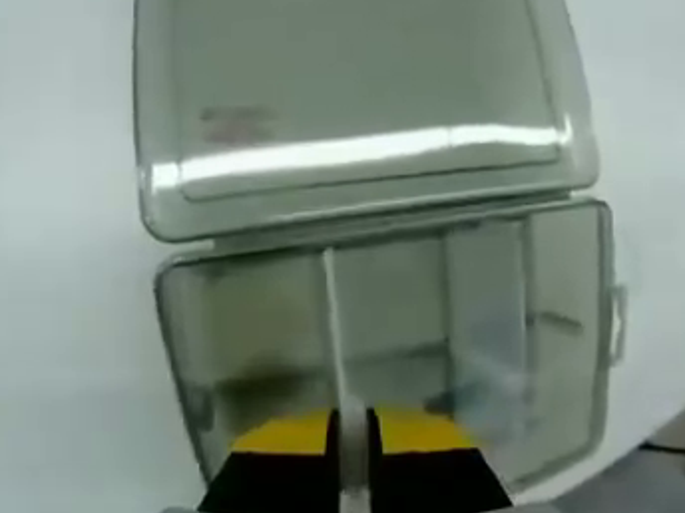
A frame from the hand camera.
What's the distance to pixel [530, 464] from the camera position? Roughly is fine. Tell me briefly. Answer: The depth is 16 cm.
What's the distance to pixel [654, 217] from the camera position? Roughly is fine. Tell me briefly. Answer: The depth is 21 cm.
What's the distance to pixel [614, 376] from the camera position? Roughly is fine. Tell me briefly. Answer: The depth is 22 cm.
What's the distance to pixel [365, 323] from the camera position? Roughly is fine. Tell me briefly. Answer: The depth is 17 cm.
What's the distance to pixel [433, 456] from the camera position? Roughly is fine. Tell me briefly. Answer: The depth is 8 cm.
